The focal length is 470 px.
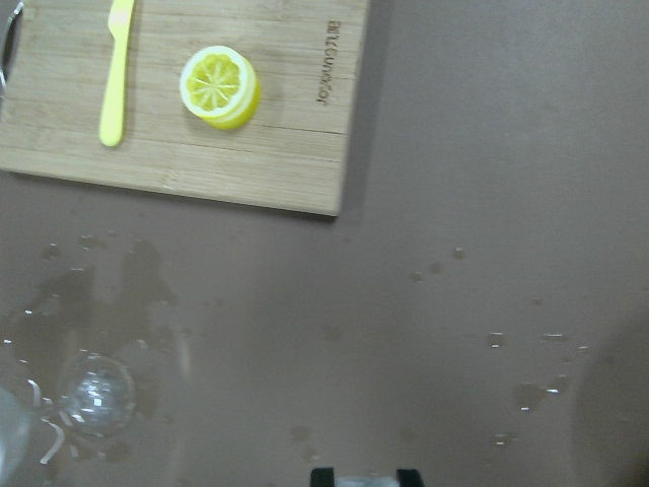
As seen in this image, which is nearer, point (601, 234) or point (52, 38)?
point (601, 234)

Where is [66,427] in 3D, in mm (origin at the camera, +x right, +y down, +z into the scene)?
(-229, 164, 412)

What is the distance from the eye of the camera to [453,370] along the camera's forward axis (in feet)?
1.159

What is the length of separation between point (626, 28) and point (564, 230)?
0.528 feet

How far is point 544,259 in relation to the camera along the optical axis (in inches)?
13.68

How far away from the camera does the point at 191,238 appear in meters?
0.407

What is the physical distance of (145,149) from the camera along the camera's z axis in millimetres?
405

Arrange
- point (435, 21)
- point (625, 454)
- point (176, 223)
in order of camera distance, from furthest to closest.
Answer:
point (176, 223), point (435, 21), point (625, 454)

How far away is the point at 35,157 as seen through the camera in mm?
426

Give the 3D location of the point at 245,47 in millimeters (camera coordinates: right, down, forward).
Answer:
(-68, -165, 397)

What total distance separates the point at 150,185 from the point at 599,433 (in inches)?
15.60

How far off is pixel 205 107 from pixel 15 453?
351mm

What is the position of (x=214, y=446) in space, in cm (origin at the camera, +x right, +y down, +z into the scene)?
(-9.1, 16.8, 38.5)

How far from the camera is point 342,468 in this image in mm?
362

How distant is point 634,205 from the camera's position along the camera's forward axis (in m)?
0.339

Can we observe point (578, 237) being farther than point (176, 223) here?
No

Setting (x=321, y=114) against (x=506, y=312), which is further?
(x=321, y=114)

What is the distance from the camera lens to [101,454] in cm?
40.3

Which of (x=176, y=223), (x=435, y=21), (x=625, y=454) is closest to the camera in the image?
(x=625, y=454)

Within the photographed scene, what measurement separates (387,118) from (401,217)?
0.270 feet

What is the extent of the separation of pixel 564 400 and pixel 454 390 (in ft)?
0.250

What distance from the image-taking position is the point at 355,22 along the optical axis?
0.380 m

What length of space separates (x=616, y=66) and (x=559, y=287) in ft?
0.564
